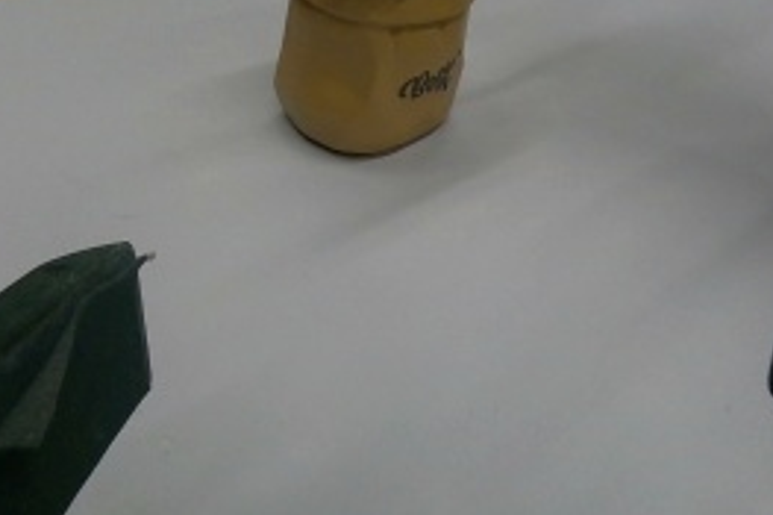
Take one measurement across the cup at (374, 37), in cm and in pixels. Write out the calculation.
Physical span ≈ 7.3 cm
Endpoints: (287, 24), (461, 51)
Span in the image = √((461 - 287)² + (51 - 24)²) = 176 px
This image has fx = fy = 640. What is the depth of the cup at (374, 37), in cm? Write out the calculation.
Depth = focal length · physical span / span in the image = 640 · 7.3 / 176 = 26.5 cm
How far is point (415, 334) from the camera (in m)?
0.209
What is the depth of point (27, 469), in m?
0.061
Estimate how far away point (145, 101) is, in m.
0.293
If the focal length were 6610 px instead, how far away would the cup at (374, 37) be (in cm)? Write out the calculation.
Depth = focal length · physical span / span in the image = 6610 · 7.3 / 176 = 274.2 cm
